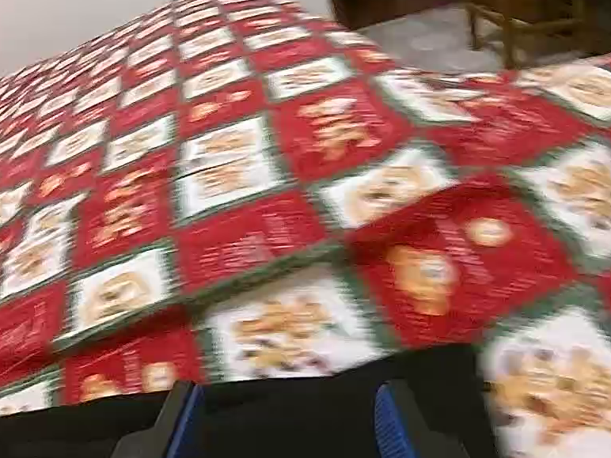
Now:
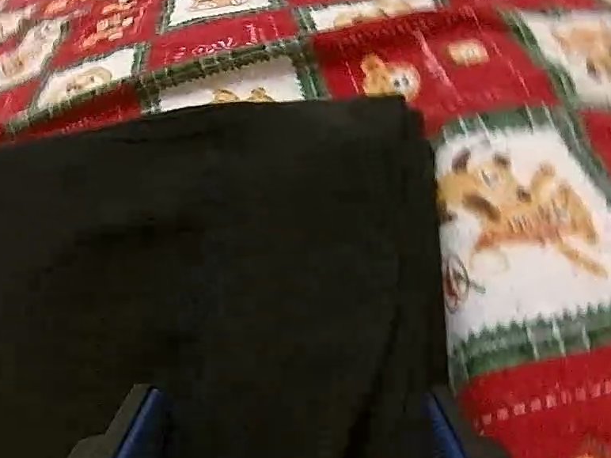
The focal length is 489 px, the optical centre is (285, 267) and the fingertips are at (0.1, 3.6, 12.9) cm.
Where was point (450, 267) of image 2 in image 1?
out of view
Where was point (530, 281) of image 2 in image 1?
out of view
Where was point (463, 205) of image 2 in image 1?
[522, 407]
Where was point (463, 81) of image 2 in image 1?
[492, 271]
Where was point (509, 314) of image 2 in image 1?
out of view
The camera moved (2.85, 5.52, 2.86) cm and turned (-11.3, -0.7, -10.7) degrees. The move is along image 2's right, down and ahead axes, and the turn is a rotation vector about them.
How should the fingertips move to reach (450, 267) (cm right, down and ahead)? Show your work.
In image 1: out of view, so can't triangulate
Depth ≈ 13.2 cm
Right of the camera = (x - centre x) * depth / focal length = (450 - 285) * 13.2 / 489 = 4.5 cm
Down from the camera = (y - centre y) * depth / focal length = (267 - 267) * 13.2 / 489 = 0.0 cm
From the fingertips = (right, down, depth) - fingertips = (4.5, 0.0, 13.2) - (0.1, 3.6, 12.9) = (4.4, -3.6, 0.3) cm
Between the fingers? no
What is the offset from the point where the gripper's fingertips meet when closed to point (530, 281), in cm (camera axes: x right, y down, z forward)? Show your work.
In image 1: out of view, so can't triangulate
Depth ≈ 12.2 cm
Right of the camera ≈ 6.7 cm
Down from the camera ≈ 0.4 cm
From the fingertips = (right, down, depth) - fingertips = (6.7, 0.4, 12.2) - (0.1, 3.6, 12.9) = (6.6, -3.2, -0.7) cm
Between the fingers? no
